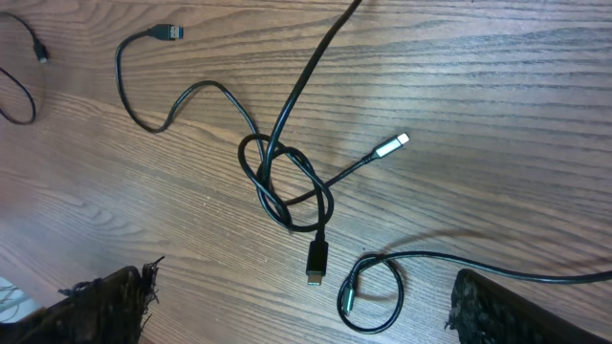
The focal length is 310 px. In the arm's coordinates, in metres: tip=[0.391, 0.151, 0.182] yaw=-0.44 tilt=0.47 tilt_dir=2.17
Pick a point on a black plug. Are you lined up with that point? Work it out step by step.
Black plug: pixel (317, 252)
Where the gripper would land: (394, 172)
Gap right in the image ≈ -0.030 m
Gap up in the image ≈ -0.036 m
Image right, in the arm's axes = (cos(yaw), sin(yaw)) = (cos(-0.44), sin(-0.44)) = (0.905, -0.426)
Image up, in the arm's axes = (-sin(yaw), cos(yaw)) = (0.426, 0.905)
Move = gap right × image right + gap up × image up = -0.030 × (0.905, -0.426) + (-0.036) × (0.426, 0.905) = (-0.042, -0.020) m
Target = tip + move = (0.391, 0.151) + (-0.042, -0.020) = (0.349, 0.131) m
Distance to move = √((-0.042)² + (-0.020)²) = 0.047 m
Lined up (within 0.02 m)? 0.047 ≥ 0.02, so no
